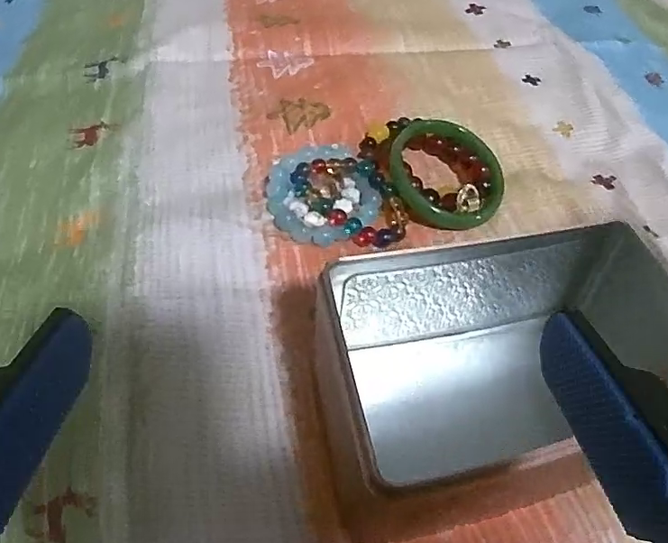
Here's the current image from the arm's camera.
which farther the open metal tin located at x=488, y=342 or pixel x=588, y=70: pixel x=588, y=70
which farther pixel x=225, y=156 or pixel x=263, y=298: pixel x=225, y=156
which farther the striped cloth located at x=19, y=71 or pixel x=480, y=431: the striped cloth located at x=19, y=71
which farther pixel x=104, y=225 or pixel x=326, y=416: pixel x=104, y=225
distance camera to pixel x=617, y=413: 8.1 cm
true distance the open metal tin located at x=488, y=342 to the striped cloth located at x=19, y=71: 39.1 cm
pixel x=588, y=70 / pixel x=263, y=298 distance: 33.8 cm
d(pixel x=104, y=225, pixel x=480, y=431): 21.8 cm
